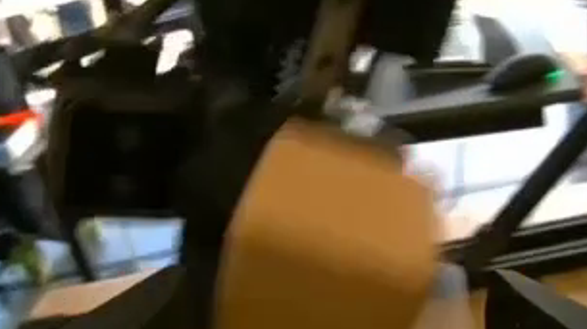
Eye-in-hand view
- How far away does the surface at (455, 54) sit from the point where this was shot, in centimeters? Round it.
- 121 cm or so.
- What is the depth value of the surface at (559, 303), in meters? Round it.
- Around 0.09 m.
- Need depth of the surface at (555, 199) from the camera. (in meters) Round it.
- About 0.76 m from the camera.
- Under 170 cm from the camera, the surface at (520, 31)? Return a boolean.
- true
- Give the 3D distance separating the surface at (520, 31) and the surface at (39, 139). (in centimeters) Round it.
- Straight line: 167 cm.
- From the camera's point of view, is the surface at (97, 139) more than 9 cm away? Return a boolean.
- true
